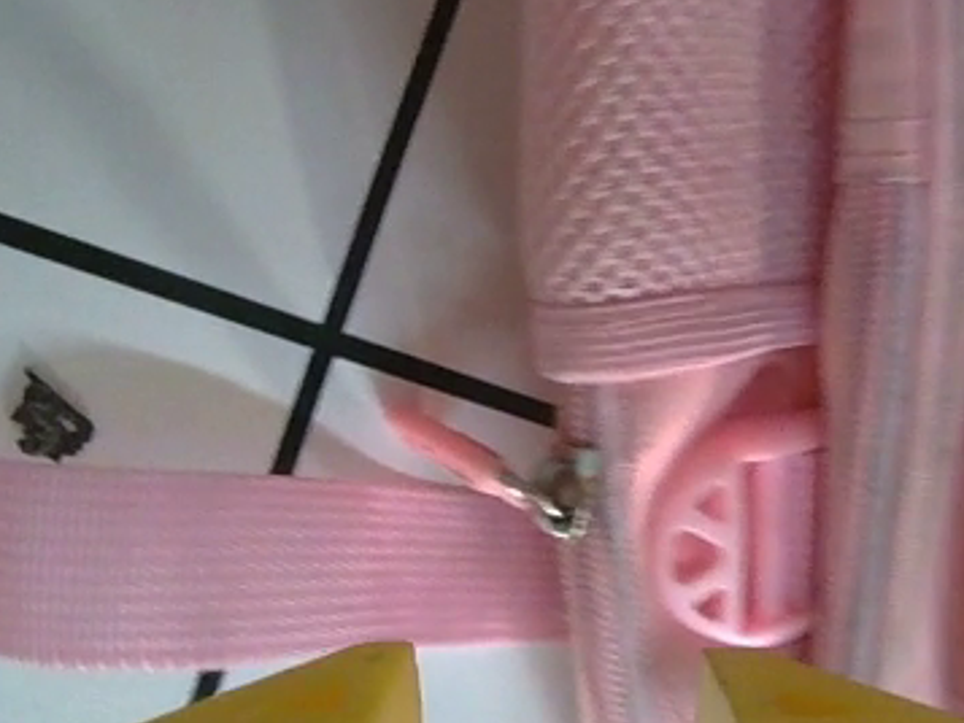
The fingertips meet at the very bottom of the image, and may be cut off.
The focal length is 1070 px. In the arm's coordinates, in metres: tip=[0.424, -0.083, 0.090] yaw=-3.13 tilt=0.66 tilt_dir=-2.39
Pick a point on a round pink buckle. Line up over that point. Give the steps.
Round pink buckle: at (719, 540)
Spot straight below the gripper: (301, 523)
Offset right in the image ≈ 0.048 m
Offset up in the image ≈ -0.001 m
Image right, in the arm's axes = (cos(yaw), sin(yaw)) = (cos(-3.13), sin(-3.13)) = (-1.000, -0.012)
Image up, in the arm's axes = (-sin(yaw), cos(yaw)) = (0.012, -1.000)
Move = offset right * image right + offset up * image up = 0.048 * (-1.000, -0.012) + (-0.001) * (0.012, -1.000) = (-0.048, 0.000) m
Target = tip + move = (0.424, -0.083) + (-0.048, 0.000) = (0.376, -0.083) m
Distance to move = sqrt((-0.048)^2 + 0.000^2) = 0.048 m
Already lined up (within 0.02 m)? 0.048 >= 0.02, so no
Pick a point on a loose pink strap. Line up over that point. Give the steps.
Loose pink strap: at (168, 559)
Spot straight below the gripper: (301, 523)
Offset right in the image ≈ -0.019 m
Offset up in the image ≈ -0.004 m
Image right, in the arm's axes = (cos(yaw), sin(yaw)) = (cos(-3.13), sin(-3.13)) = (-1.000, -0.012)
Image up, in the arm's axes = (-sin(yaw), cos(yaw)) = (0.012, -1.000)
Move = offset right * image right + offset up * image up = -0.019 * (-1.000, -0.012) + (-0.004) * (0.012, -1.000) = (0.019, 0.004) m
Target = tip + move = (0.424, -0.083) + (0.019, 0.004) = (0.443, -0.079) m
Distance to move = sqrt(0.019^2 + 0.004^2) = 0.019 m
Already lined up (within 0.02 m)? 0.019 < 0.02, so yes
